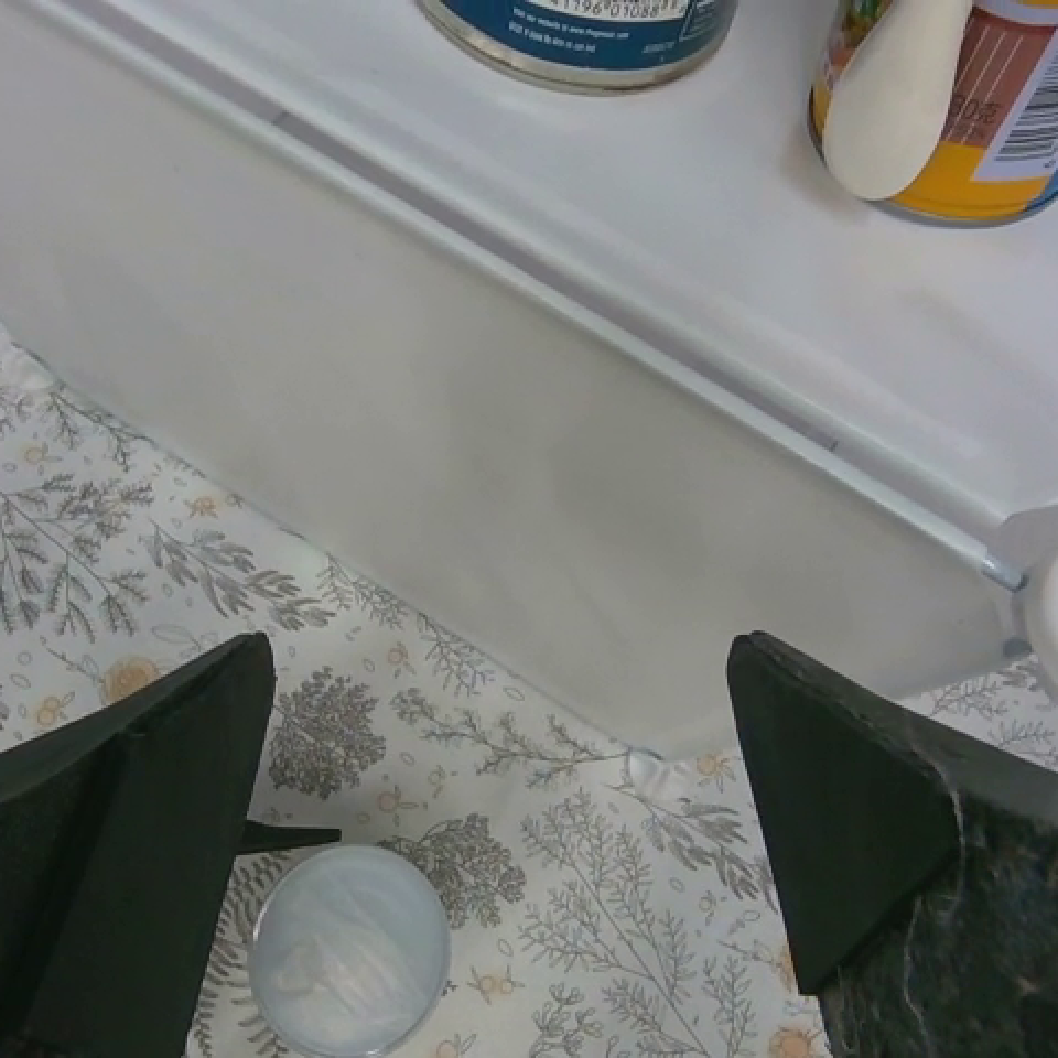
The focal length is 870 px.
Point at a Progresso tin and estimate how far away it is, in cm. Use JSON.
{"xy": [583, 45], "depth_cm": 18.5}
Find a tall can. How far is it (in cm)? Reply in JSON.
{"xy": [1054, 71], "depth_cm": 15.8}
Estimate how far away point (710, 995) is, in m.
0.410
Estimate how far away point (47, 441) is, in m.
0.464
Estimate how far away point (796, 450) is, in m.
0.164
